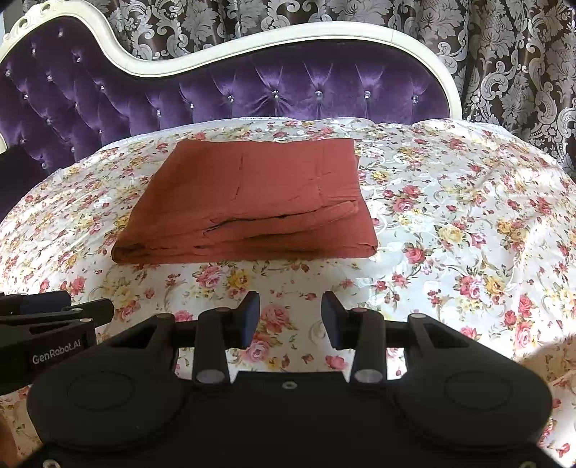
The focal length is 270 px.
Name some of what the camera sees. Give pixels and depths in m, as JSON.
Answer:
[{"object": "pants", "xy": [248, 198], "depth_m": 0.289}]

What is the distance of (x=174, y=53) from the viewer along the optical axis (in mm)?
534

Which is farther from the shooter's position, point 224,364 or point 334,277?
point 334,277

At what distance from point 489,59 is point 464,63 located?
68 mm

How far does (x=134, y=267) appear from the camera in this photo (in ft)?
0.88

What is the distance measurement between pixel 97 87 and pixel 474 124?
0.93 metres

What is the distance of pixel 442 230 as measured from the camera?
266 mm

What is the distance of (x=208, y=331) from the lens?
0.08 m

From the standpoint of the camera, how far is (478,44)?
14.39 inches

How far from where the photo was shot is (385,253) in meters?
0.25

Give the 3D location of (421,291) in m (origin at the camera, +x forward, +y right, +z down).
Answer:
(0.220, 0.117, 0.048)

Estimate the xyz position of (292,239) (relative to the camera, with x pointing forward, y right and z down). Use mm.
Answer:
(265, 2, 1)

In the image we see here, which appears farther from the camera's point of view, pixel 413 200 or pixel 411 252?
pixel 413 200

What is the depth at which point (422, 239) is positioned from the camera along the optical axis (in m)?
0.26

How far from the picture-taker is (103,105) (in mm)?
509

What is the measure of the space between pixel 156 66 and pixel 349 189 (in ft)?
1.90

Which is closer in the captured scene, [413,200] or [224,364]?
[224,364]

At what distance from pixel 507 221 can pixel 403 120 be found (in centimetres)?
31.7
